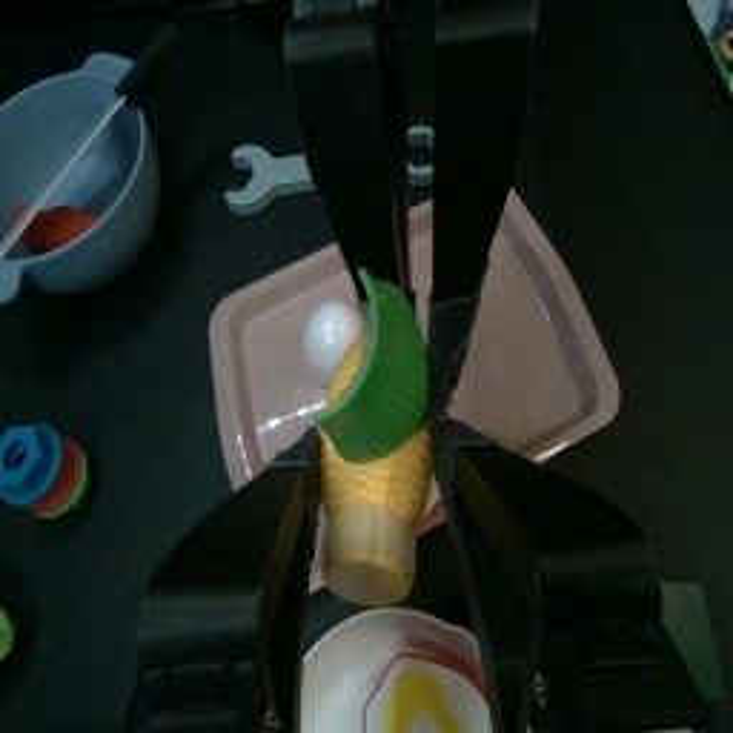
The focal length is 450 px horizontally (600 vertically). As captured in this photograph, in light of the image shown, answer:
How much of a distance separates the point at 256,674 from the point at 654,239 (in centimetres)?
30.9

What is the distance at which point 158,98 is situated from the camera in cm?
35.1

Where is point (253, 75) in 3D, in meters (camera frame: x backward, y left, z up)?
(-0.354, 0.084, 0.176)

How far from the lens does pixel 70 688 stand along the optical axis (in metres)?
0.214

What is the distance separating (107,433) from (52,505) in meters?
0.041

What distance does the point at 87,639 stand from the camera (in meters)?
0.221

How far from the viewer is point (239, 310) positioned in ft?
0.885

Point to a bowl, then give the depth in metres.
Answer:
(75, 187), 0.293 metres

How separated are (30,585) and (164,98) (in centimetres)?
27.4

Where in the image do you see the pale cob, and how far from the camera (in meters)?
[373, 519], 0.111 meters

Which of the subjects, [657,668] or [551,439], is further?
[551,439]

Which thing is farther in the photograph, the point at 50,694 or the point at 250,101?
the point at 250,101

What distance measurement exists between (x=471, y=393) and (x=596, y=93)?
8.37 inches

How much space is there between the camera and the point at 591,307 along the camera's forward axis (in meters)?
0.267

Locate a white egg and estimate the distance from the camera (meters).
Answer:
(336, 342), 0.237 meters

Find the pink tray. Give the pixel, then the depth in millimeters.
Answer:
(545, 347), 258 millimeters

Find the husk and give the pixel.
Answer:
(390, 376)

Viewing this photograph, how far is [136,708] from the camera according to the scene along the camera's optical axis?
68 millimetres

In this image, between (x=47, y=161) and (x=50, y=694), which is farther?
(x=47, y=161)

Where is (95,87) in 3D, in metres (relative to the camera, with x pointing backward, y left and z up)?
(-0.271, 0.162, 0.130)

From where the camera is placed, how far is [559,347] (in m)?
0.257

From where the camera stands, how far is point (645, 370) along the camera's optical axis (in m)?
0.252

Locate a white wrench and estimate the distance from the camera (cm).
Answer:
(273, 181), 30.4 cm
